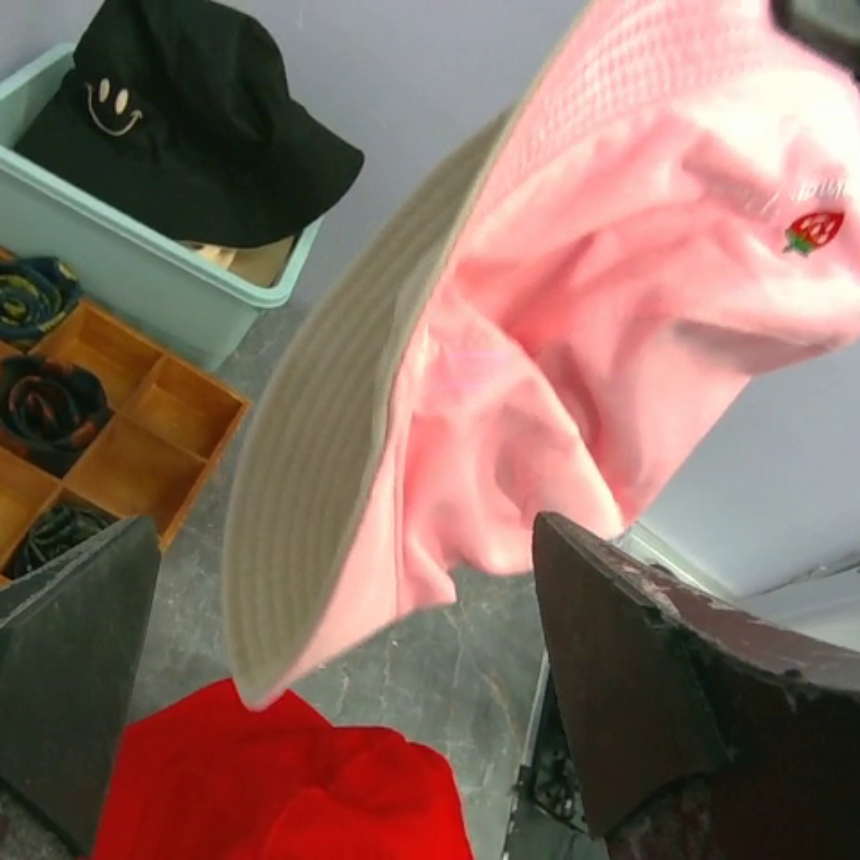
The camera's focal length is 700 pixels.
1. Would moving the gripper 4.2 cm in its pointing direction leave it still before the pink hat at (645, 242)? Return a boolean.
true
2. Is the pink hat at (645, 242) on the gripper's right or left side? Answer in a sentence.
In this image, the pink hat at (645, 242) sits on the gripper's right.
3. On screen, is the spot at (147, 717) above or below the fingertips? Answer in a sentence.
The spot at (147, 717) appears below the fingertips in the picture.
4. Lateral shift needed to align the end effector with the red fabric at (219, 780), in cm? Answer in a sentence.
Centering the tool tip on the red fabric at (219, 780) calls for a sideways translation of 5.9 cm to the left.
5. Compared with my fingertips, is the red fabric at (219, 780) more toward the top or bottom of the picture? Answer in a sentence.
The red fabric at (219, 780) is closer to the bottom edge than the fingertips.
